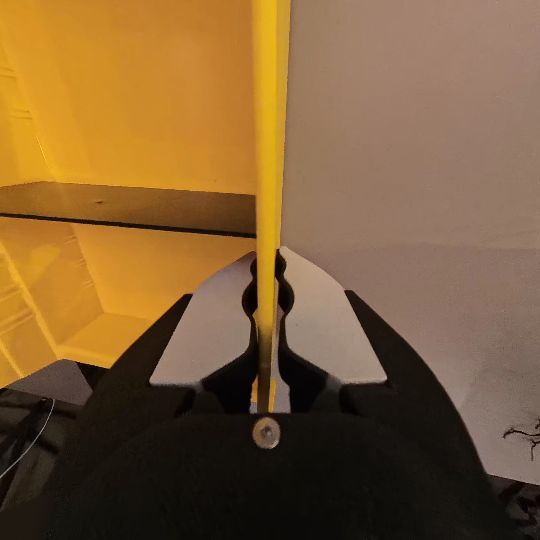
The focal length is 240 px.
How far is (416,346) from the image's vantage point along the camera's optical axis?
190 millimetres

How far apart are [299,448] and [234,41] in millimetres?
177

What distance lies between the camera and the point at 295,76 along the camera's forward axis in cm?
12.8

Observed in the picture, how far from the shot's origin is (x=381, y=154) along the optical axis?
0.447 feet

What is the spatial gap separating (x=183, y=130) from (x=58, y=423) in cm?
55.7

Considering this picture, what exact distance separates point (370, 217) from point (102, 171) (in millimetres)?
192

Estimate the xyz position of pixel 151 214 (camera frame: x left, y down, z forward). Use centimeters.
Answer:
(6.5, -3.1, 13.0)

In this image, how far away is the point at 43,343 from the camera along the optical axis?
0.20 m

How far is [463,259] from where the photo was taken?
153mm

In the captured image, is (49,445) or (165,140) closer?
(165,140)

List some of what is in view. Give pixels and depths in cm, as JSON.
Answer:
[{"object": "black divider", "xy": [120, 205], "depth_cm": 14.3}]

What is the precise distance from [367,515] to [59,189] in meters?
0.23

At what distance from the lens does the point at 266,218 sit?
0.268 ft

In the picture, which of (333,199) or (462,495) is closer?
(462,495)

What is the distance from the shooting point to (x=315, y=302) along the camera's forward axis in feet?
0.30

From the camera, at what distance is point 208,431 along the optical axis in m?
0.05

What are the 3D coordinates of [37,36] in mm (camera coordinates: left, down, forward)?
(140, -142, 142)

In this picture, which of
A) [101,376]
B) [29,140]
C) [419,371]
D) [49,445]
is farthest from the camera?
[49,445]
